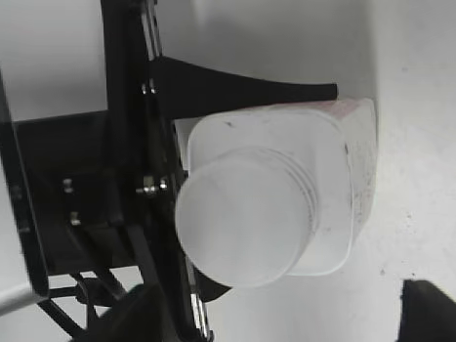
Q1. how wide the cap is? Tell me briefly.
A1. roughly 0.044 metres

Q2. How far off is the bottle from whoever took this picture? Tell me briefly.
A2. Somewhere near 0.161 metres.

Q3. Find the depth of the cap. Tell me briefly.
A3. I'd estimate 0.143 metres.

